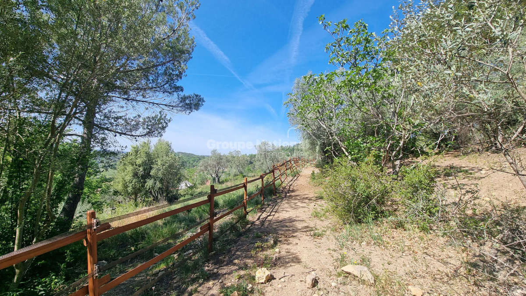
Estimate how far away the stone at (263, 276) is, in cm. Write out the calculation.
Endpoints: (255, 276), (272, 276)
True span ≈ 26.5 cm
Apparent span = 272 − 255 = 17 px
Focal length ≈ 190 px
Depth = focal length × true span / apparent span = 190 × 26.5 / 17 = 296.2 cm
